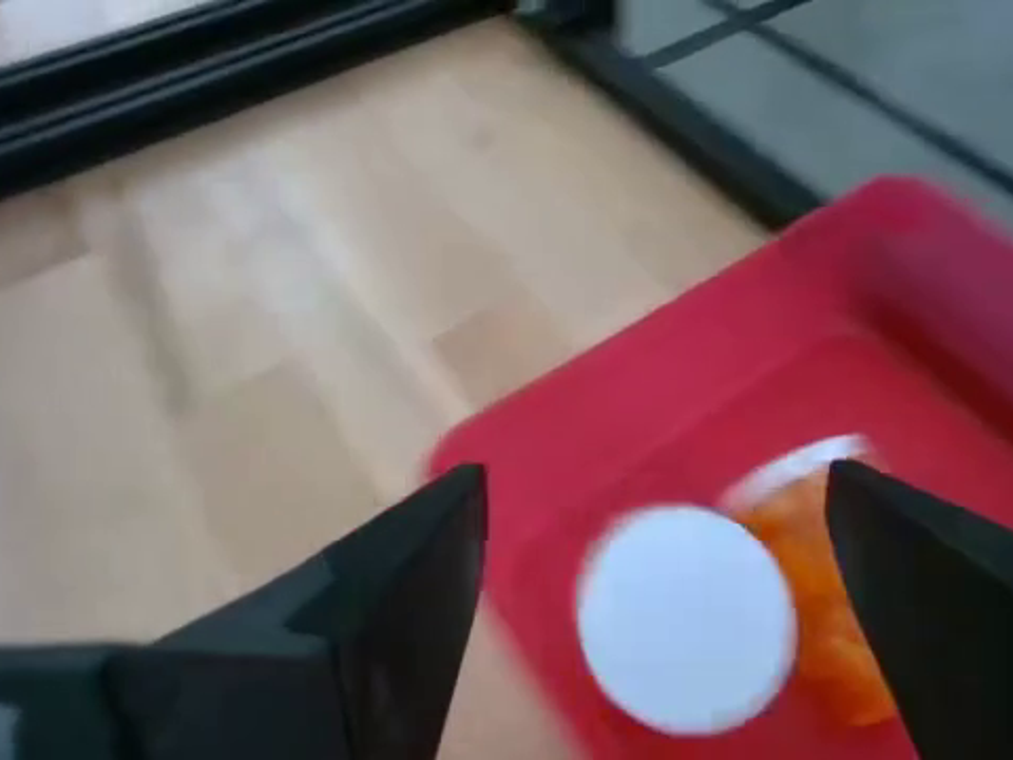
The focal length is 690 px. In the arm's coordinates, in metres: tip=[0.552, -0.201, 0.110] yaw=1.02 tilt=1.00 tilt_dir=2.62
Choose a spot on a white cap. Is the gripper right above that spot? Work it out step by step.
White cap: pixel (686, 613)
Where the gripper would land: (668, 602)
Offset right in the picture ≈ 0.004 m
Offset up in the picture ≈ -0.002 m
Picture right, in the arm's axes = (cos(yaw), sin(yaw)) = (cos(1.02), sin(1.02)) = (0.523, 0.852)
Picture up, in the arm's axes = (-sin(yaw), cos(yaw)) = (-0.852, 0.523)
Move = offset right · picture right + offset up · picture up = 0.004 · (0.523, 0.852) + (-0.002) · (-0.852, 0.523) = (0.004, 0.002) m
Goal = tip + move = (0.552, -0.201) + (0.004, 0.002) = (0.556, -0.199) m
Length of the move = √(0.004² + 0.002²) = 0.004 m
Lined up (within 0.02 m)? 0.004 < 0.02, so yes
